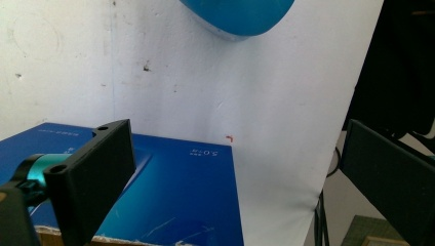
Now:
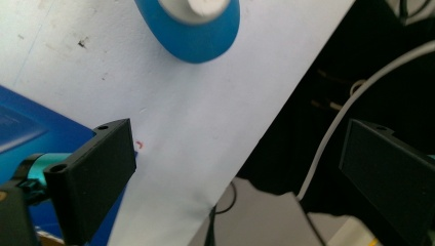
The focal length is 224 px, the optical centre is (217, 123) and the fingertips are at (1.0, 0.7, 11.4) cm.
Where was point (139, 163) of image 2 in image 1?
[235, 156]
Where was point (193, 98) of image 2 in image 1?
[264, 73]
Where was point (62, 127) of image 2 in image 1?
[162, 147]
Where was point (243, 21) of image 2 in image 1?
out of view
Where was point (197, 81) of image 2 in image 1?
[261, 53]
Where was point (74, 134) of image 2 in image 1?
[173, 151]
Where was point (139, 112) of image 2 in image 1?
[217, 108]
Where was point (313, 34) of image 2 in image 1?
out of view
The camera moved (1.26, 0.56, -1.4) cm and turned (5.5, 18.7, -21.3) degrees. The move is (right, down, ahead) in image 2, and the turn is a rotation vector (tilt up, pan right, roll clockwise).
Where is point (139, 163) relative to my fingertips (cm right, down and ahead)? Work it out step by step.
In image 1: (235, 156)
Lens distortion: small
Corrected for the turn = (235, 156) rotated by (-5.5, -18.7, 21.3) degrees = (144, 170)
Parallax in y = 170 - 163 = 7 px, too small to triangulate
Estimated depth: about 30.2 cm
Right of the camera: about -10.7 cm
Down from the camera: about 5.5 cm
Offset = (right, down, depth) - fingertips = (-10.7, 5.5, 30.2) - (1.0, 0.7, 11.4) = (-11.7, 4.8, 18.8) cm
Is that point where the fingertips would close? no
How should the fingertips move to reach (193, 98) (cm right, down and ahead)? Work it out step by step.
In image 1: (264, 73)
Lens distortion: small
Corrected for the turn = (264, 73) rotated by (-5.5, -18.7, 21.3) degrees = (202, 102)
Parallax in x = 202 - 193 = 9 px, too small to triangulate
Estimated depth: about 29.3 cm
Right of the camera = (x - centre x) * depth / focal length = (193 - 217) * 29.3 / 224 = -3.1 cm
Down from the camera = (y - centre y) * depth / focal length = (98 - 123) * 29.3 / 224 = -3.3 cm
Offset = (right, down, depth) - fingertips = (-3.1, -3.3, 29.3) - (1.0, 0.7, 11.4) = (-4.1, -4.0, 17.9) cm
Is that point where the fingertips would close? no
